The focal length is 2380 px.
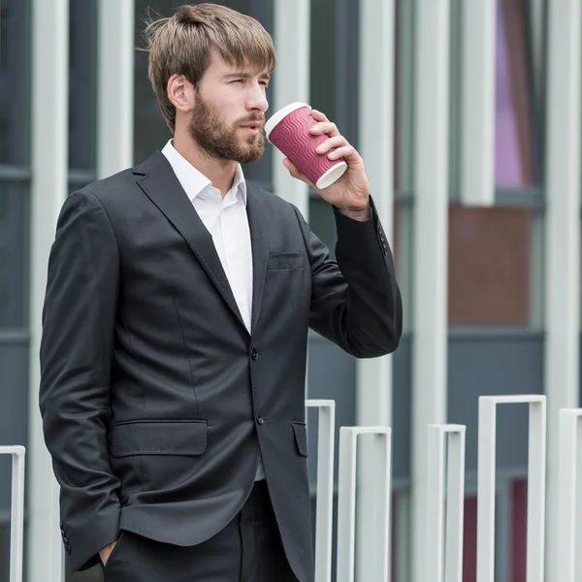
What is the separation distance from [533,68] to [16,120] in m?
6.08

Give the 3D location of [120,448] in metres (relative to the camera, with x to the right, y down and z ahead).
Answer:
(-0.29, 0.27, 4.01)

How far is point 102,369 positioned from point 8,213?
1248 cm

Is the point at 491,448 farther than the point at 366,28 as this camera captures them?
No

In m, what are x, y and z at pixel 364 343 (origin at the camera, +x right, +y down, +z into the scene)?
(0.14, 0.10, 4.45)

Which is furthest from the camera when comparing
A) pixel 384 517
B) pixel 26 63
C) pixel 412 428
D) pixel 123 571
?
pixel 412 428

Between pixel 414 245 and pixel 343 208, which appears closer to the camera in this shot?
pixel 343 208

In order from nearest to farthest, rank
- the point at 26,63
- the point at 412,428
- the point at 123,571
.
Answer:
the point at 123,571
the point at 26,63
the point at 412,428

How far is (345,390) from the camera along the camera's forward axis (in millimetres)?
18734

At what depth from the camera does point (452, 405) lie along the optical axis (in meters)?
19.9

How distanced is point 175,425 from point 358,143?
15205 mm

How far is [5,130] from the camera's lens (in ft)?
53.9

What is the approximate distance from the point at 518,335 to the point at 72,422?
16874 mm

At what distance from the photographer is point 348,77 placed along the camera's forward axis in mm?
18937

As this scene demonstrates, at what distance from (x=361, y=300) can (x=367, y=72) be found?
47.5 feet

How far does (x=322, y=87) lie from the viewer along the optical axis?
741 inches

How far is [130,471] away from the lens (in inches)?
157

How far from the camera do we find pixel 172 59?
427 centimetres

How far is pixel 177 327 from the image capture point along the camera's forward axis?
13.2 ft

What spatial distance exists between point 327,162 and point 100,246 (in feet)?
1.36

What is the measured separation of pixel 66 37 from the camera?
53.3ft

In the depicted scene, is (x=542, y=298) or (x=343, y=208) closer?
(x=343, y=208)

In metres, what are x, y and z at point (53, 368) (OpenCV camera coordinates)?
(-0.40, 0.13, 4.03)
